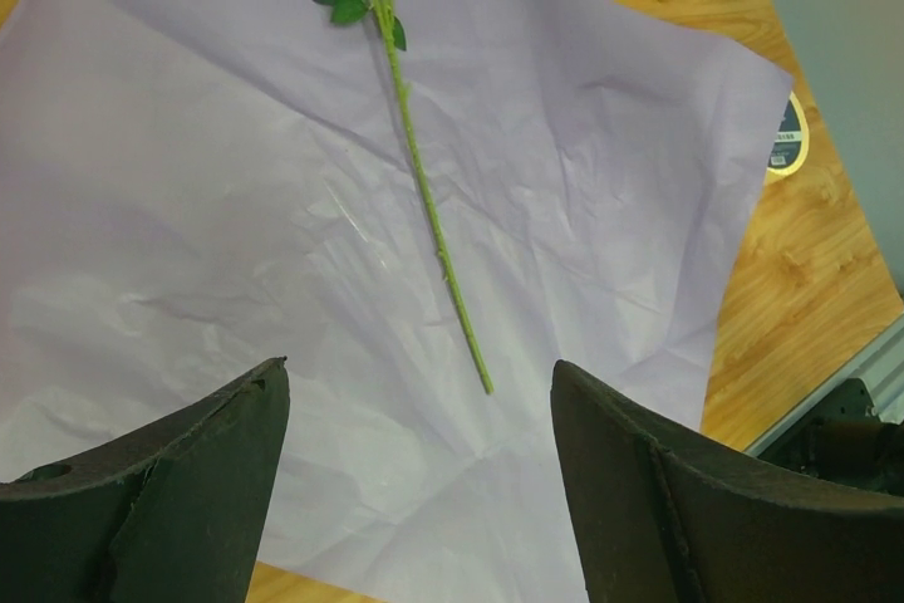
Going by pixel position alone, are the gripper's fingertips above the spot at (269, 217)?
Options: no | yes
no
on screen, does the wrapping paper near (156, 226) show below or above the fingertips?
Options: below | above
above
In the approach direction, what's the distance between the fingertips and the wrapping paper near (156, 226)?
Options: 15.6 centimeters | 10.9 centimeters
15.6 centimeters
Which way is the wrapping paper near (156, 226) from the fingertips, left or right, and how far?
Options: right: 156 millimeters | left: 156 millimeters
left: 156 millimeters
